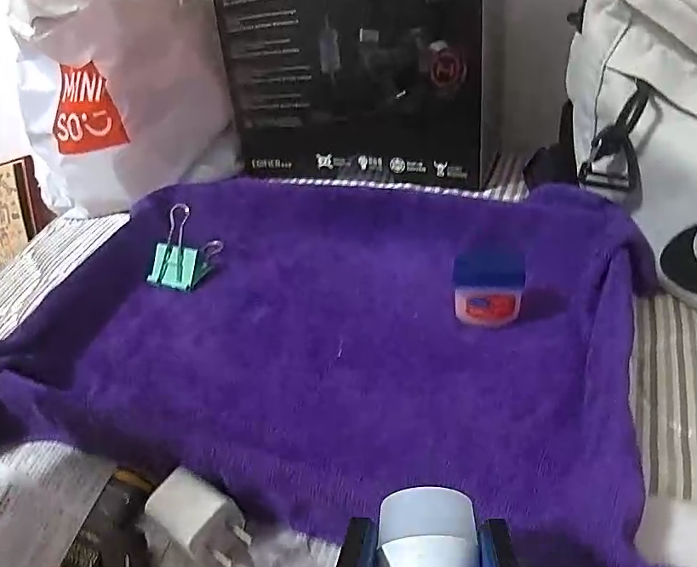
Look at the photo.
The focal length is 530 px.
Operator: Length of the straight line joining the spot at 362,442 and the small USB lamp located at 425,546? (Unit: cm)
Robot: 12.1
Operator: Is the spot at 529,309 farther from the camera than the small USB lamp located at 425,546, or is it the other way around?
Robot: spot at 529,309
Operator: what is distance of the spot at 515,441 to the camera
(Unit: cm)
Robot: 20.4
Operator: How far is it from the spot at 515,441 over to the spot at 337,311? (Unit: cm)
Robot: 12.7
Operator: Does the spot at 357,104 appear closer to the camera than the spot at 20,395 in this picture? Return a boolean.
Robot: false
